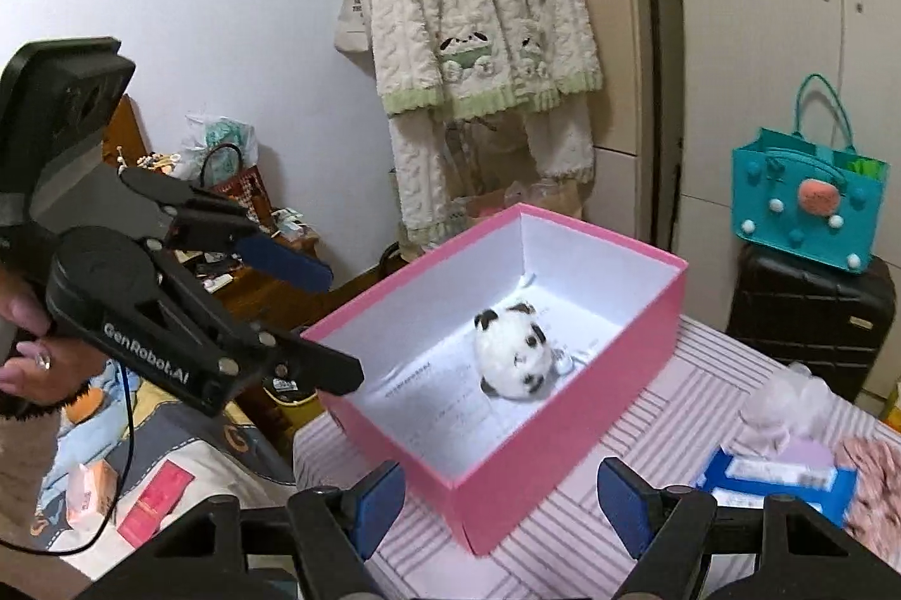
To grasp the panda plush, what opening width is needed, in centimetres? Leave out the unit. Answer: 6.4
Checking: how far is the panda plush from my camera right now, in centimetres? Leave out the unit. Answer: 39.5
